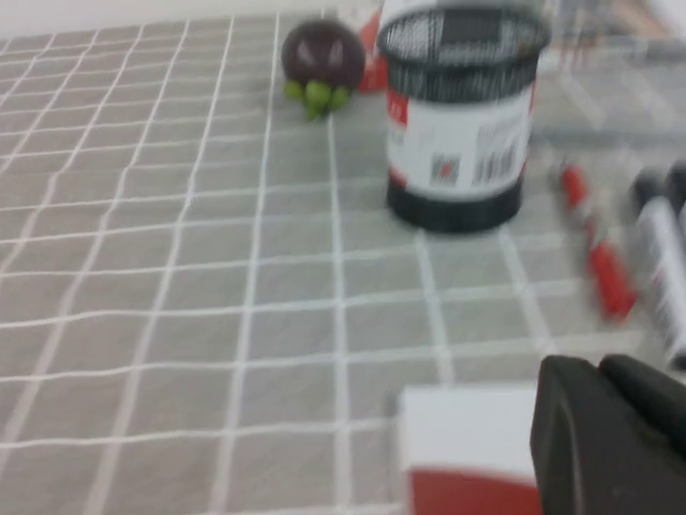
Prompt: I'd like the distance from the camera to the spot at (61, 300). Round it.
Response: 35 cm

Prompt: So how far is the white-and-red booklet at (472, 452) from the spot at (348, 452)? Round it.
Response: 5 cm

Prompt: The white-and-red booklet at (472, 452) closer than 63 cm to the lens?
Response: Yes

Prompt: Who's closer to the camera, the spot at (270, 390) or the spot at (122, 126)?
Response: The spot at (270, 390)

Prompt: Is distance camera to the spot at (28, 180) smaller than 99 cm?
Response: Yes

Prompt: Camera distance of the spot at (348, 452)? Round it.
Response: 27 cm

Prompt: What's the range from the camera to the spot at (557, 145)? Round it.
Response: 44 cm

Prompt: does the spot at (672, 422) exceed 5 cm in distance from the camera
Response: Yes

